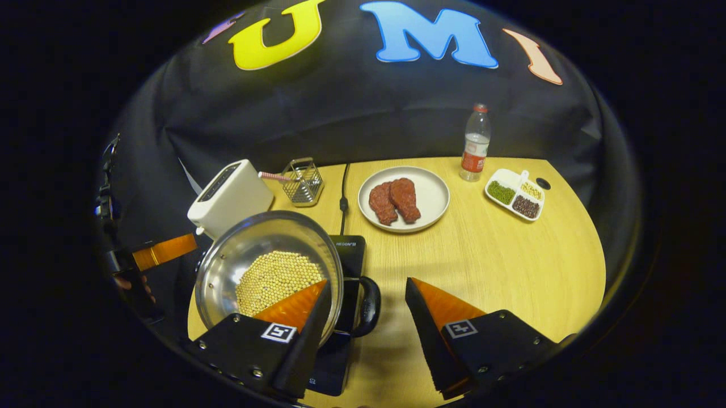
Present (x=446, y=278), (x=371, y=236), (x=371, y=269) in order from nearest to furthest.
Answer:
(x=446, y=278) < (x=371, y=269) < (x=371, y=236)

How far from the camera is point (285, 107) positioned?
15.94 inches

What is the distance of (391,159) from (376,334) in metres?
0.523

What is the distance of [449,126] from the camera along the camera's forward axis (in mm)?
437

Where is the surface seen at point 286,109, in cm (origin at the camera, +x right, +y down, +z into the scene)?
(-22.0, -31.9, 41.0)

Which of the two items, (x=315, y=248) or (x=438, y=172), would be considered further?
(x=438, y=172)

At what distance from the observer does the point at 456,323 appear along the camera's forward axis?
2.61 inches

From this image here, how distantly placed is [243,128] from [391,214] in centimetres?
54.0

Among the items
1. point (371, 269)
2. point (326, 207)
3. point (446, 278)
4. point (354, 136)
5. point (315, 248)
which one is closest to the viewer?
point (315, 248)

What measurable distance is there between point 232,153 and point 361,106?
1.572 feet

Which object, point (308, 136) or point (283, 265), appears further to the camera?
point (308, 136)

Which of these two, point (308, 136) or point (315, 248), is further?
point (308, 136)

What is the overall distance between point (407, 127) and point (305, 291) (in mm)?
505

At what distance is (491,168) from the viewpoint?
0.436m

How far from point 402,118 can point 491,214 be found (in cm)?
36.2

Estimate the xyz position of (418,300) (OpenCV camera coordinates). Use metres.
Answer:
(0.038, 0.073, 0.108)

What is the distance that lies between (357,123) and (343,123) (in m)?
0.037

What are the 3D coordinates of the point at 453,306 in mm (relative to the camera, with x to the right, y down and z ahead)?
(57, 72, 90)

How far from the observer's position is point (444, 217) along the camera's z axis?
0.361m

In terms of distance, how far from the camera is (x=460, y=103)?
1.218ft

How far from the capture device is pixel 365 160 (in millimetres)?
562

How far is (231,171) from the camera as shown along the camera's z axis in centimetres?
36.5

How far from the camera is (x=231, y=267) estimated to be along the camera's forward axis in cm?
23.8
